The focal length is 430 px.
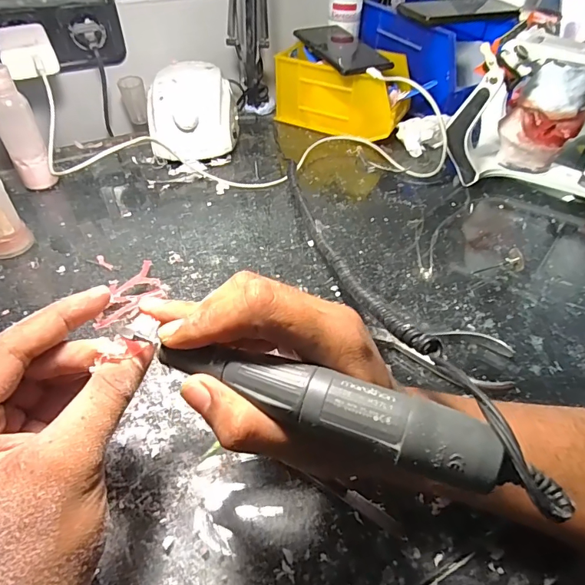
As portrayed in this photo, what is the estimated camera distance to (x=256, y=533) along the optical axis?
0.829 feet

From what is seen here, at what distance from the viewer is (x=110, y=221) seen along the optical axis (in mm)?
453

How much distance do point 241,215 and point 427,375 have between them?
0.839 ft

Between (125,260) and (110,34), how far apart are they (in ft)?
1.05

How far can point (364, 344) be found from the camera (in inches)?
7.49

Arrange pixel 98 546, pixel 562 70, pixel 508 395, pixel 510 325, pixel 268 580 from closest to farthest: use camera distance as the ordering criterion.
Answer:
pixel 98 546
pixel 268 580
pixel 508 395
pixel 510 325
pixel 562 70

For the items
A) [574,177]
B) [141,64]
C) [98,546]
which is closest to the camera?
[98,546]

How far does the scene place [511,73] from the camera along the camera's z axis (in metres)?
0.42

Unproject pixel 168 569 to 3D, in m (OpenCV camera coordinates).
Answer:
(-0.068, 0.152, 0.237)

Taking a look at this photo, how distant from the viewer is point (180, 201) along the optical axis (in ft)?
1.58

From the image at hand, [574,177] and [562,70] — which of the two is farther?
[574,177]

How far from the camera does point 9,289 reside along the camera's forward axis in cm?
38.3

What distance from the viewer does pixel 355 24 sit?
0.64 m

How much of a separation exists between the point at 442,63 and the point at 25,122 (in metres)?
0.51

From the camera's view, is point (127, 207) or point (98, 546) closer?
point (98, 546)

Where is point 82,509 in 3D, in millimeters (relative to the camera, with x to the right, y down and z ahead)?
(-83, 85, 170)

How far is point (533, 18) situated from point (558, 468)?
798mm

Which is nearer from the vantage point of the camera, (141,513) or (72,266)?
(141,513)

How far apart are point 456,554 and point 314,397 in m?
0.16

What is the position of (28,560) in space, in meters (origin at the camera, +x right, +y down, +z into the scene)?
(-0.096, 0.097, 0.157)

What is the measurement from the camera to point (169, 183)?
1.653 ft

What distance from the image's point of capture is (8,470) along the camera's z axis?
16.4 centimetres

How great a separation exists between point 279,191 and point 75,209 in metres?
0.22
